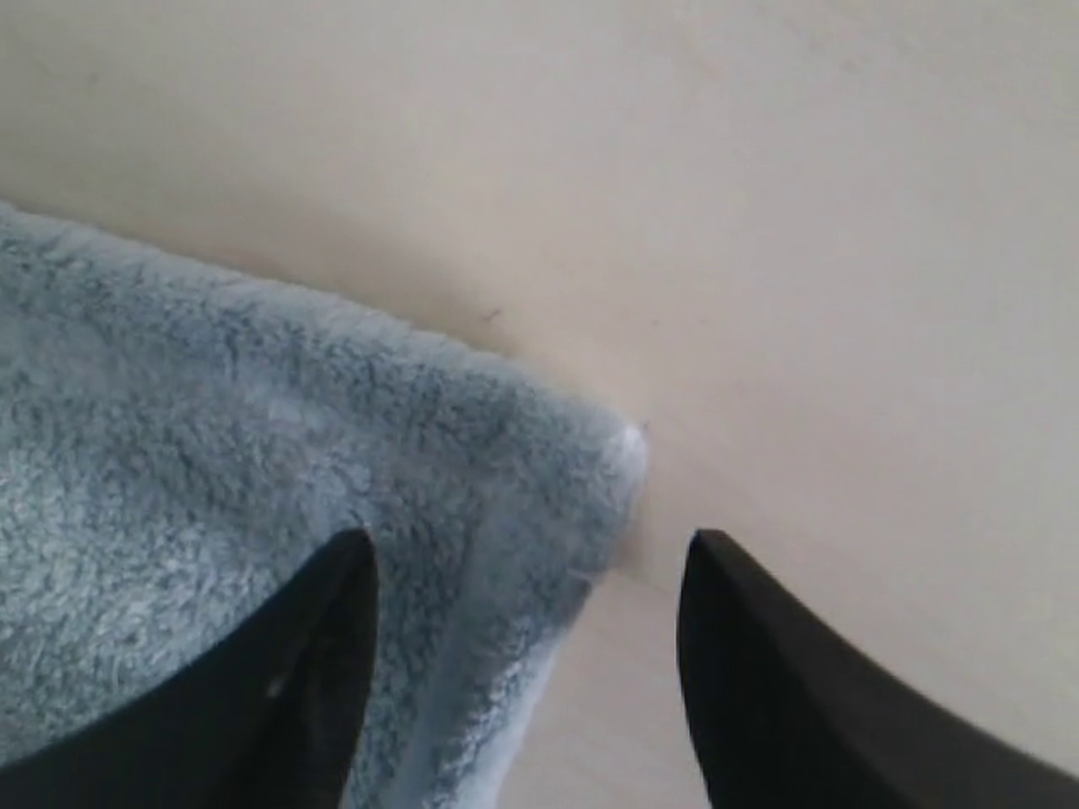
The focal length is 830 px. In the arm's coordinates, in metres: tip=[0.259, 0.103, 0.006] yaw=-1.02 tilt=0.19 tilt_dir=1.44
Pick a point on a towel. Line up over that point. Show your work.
Towel: at (208, 420)
Where the gripper would land: (533, 586)
Error right in the image ≈ -0.051 m
Error up in the image ≈ 0.021 m
Image right, in the arm's axes = (cos(yaw), sin(yaw)) = (cos(-1.02), sin(-1.02)) = (0.523, -0.852)
Image up, in the arm's axes = (-sin(yaw), cos(yaw)) = (0.852, 0.523)
Move = error right * image right + error up * image up = -0.051 * (0.523, -0.852) + 0.021 * (0.852, 0.523) = (-0.009, 0.054) m
New position = tip + move = (0.259, 0.103) + (-0.009, 0.054) = (0.250, 0.157) m
Length of the move = sqrt((-0.009)^2 + 0.054^2) = 0.055 m
Already lined up (within 0.02 m)? 0.055 >= 0.02, so no
